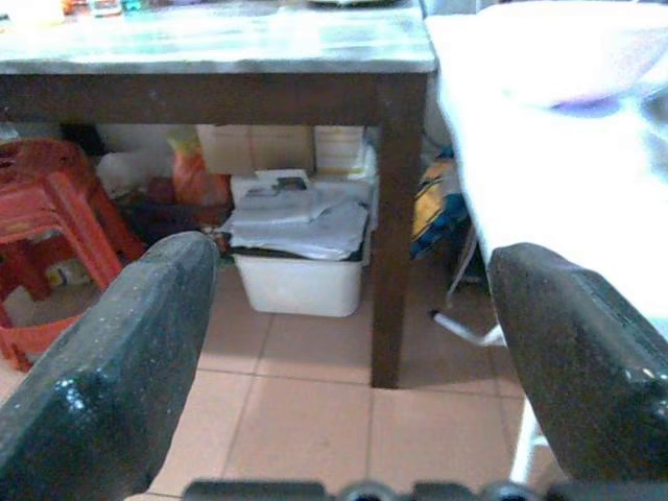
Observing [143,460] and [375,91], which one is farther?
[375,91]

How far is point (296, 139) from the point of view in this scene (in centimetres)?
106.0

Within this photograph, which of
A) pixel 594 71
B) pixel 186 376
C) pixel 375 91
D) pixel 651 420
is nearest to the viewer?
pixel 651 420

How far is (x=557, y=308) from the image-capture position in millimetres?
74

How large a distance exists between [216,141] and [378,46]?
2.195 ft

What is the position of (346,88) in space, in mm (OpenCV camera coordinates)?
(14, -190, 512)

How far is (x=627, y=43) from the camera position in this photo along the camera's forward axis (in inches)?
10.73

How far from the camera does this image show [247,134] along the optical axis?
1.064 metres

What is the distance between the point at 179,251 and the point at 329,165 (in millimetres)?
1052

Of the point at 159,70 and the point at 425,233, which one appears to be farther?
the point at 425,233

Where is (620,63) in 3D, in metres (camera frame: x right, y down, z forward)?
(0.193, -0.123, 0.284)

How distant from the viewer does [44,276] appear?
119.0 centimetres

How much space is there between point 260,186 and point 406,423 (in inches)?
26.39

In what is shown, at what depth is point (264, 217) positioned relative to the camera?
1003 millimetres

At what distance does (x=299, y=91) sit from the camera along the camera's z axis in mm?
520

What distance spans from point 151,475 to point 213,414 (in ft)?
3.020

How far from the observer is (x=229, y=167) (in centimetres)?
113.2

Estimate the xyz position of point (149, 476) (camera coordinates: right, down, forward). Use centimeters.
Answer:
(-3.1, 3.9, 7.0)

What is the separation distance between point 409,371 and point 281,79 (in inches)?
27.33

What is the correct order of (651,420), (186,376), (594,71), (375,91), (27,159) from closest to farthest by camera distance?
(651,420) < (186,376) < (594,71) < (375,91) < (27,159)

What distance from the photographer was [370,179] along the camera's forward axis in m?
1.093

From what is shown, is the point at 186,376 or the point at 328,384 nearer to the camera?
the point at 186,376

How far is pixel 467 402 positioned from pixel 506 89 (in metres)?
0.725
